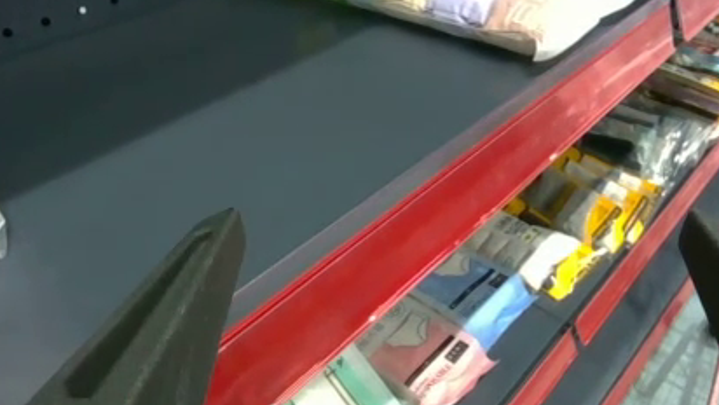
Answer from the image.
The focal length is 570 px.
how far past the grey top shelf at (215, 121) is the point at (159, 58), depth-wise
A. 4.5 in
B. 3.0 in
B
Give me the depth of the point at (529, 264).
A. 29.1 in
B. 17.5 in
A
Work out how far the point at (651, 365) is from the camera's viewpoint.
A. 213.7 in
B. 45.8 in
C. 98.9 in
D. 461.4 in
B
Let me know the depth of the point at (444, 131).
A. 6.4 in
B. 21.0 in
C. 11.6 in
C
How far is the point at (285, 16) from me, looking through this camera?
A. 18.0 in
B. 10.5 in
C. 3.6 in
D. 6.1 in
A
